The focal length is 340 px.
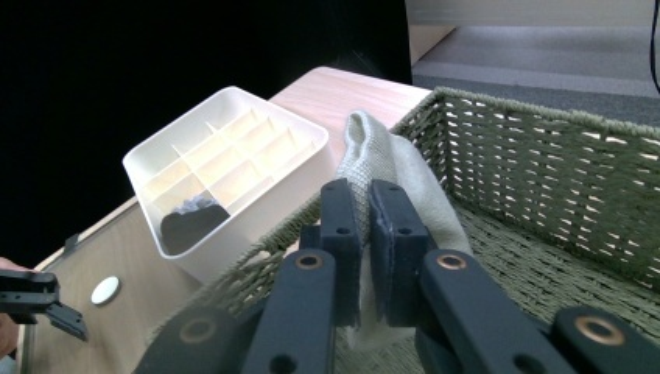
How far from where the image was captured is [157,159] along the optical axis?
511mm

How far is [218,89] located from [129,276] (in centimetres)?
107.8

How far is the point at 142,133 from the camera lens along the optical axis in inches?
48.23

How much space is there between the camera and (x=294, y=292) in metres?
0.06

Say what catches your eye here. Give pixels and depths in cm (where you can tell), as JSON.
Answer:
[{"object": "woven basket", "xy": [544, 167], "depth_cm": 22.9}, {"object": "white divided organizer", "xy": [224, 153], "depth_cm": 46.7}, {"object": "pale green sock", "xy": [372, 145]}]

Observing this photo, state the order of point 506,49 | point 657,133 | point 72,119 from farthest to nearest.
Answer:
1. point 506,49
2. point 72,119
3. point 657,133

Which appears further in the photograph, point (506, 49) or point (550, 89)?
point (506, 49)

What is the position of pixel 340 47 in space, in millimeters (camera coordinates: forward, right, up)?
(1513, 49, 620)

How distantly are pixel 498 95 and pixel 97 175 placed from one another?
158.2 cm

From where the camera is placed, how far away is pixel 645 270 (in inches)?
8.54

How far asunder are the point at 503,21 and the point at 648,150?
140.4 centimetres

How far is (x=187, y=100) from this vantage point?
1.28m

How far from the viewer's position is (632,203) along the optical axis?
19.6 centimetres

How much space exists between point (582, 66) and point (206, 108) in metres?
1.51

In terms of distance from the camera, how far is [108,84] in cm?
110.7

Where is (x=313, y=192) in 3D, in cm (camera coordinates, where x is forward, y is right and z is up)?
(35.2, -1.6, -0.7)

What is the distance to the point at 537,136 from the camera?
217mm

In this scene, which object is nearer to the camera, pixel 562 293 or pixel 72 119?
pixel 562 293
